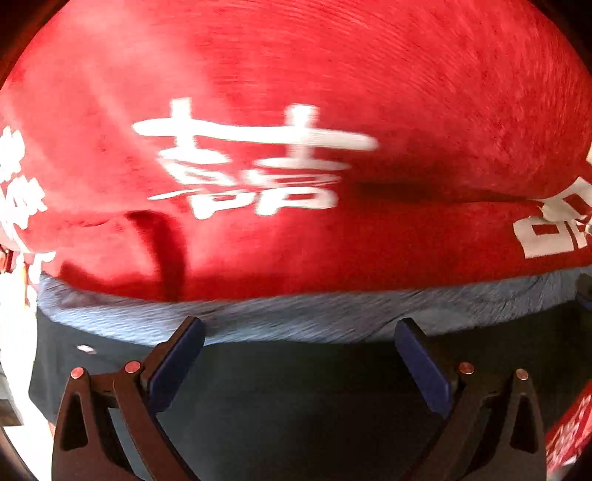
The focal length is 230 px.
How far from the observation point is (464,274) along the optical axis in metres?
0.125

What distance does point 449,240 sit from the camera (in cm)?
12.9

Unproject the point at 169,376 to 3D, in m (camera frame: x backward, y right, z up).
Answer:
(-0.071, -0.051, -0.050)

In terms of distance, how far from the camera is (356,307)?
0.407 feet

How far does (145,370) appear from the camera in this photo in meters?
0.063

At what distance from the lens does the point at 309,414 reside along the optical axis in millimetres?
95

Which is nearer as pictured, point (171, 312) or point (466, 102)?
point (466, 102)

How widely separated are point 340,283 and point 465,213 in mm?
105

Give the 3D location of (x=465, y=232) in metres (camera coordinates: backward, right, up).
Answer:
(-0.129, 0.117, 0.014)

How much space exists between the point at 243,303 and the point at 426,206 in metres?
0.133

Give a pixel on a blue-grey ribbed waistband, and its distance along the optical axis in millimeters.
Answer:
(296,314), 125 millimeters

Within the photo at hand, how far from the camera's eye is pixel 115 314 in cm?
13.2

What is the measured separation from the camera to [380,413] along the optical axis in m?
0.091

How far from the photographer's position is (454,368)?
0.202 ft

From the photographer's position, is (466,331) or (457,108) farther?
(466,331)

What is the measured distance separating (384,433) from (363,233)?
11.6 centimetres

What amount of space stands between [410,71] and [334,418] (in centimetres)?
16.4

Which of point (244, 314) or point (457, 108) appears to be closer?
point (457, 108)
